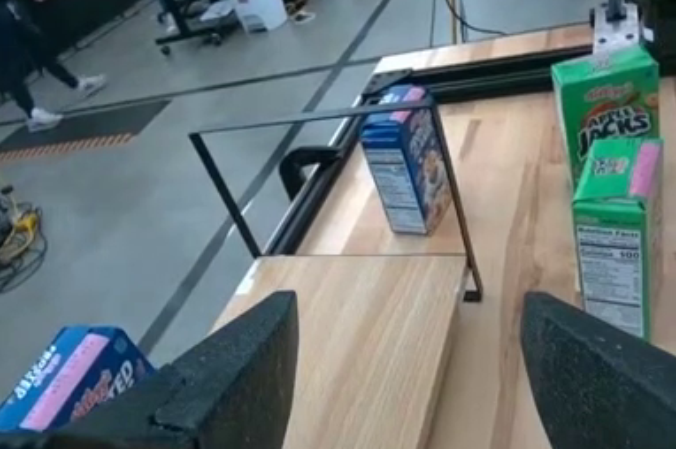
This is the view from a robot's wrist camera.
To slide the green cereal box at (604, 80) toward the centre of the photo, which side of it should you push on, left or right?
Right.
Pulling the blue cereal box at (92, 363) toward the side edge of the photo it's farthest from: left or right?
Right.
